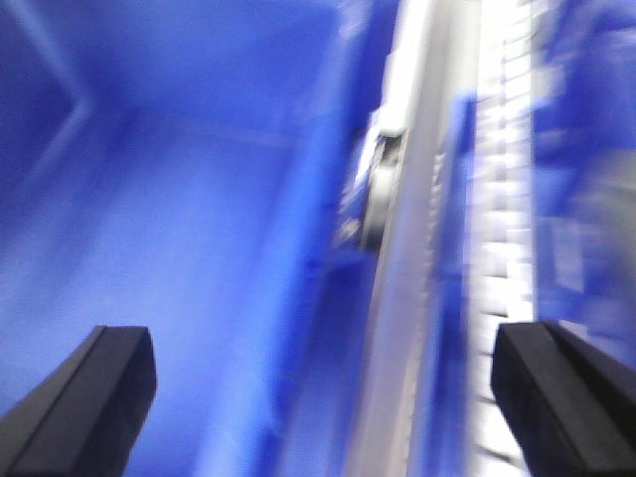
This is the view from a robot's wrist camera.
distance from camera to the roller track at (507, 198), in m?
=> approximately 0.461 meters
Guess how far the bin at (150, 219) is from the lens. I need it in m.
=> approximately 0.445 meters
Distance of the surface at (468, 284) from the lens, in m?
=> approximately 0.404 meters
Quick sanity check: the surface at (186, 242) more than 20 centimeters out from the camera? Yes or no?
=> yes
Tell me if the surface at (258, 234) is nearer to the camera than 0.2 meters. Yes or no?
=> no
